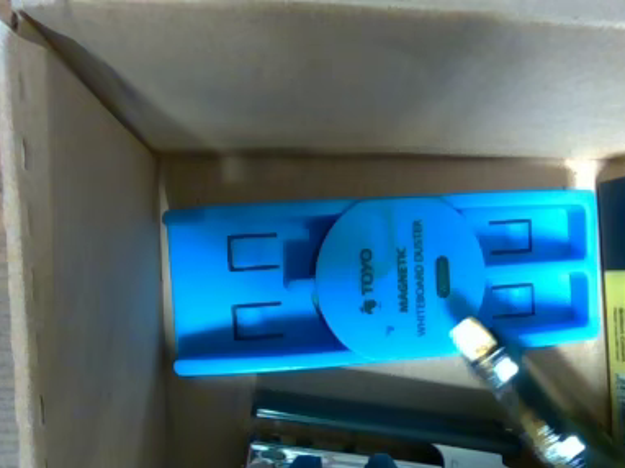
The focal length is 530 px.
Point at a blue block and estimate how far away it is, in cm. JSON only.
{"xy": [323, 283], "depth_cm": 16.2}
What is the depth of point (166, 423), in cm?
17.8
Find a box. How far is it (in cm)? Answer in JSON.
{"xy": [180, 103], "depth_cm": 13.0}
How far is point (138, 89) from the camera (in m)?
0.119
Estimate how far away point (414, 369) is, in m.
0.193
